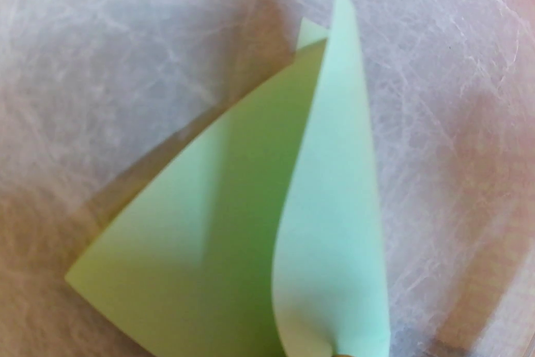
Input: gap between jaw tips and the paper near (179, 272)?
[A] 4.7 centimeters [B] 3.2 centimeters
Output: [A] 4.7 centimeters
